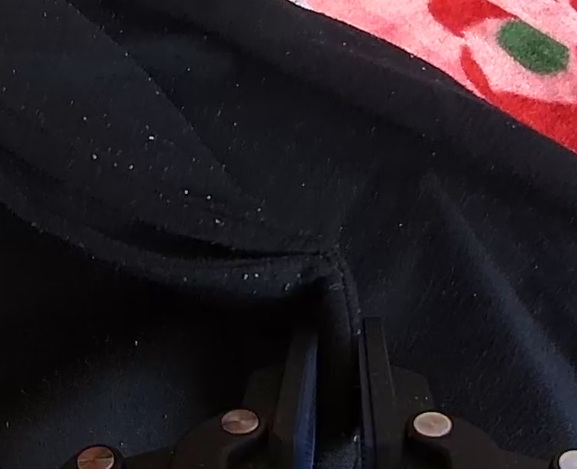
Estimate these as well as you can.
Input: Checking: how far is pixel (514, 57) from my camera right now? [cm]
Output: 21.2 cm
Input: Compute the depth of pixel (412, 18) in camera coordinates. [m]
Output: 0.216 m
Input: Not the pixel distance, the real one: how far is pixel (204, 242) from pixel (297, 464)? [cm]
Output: 6.8 cm
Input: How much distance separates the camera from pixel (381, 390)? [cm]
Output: 8.6 cm
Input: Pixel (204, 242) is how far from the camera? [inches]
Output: 4.9 in
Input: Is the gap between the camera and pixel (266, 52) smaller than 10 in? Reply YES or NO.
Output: YES
